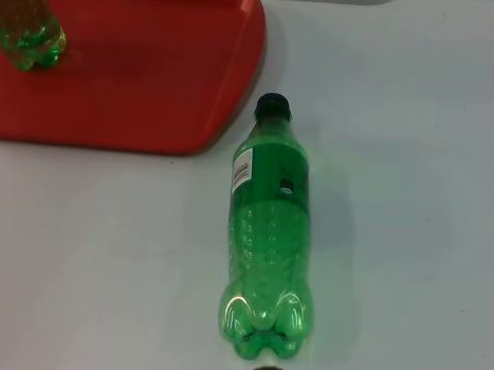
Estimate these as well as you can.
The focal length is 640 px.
The width of the bottle located at x=266, y=306 is 57 mm.
Measured from the camera, the black cap located at x=272, y=105 is 546 mm away.
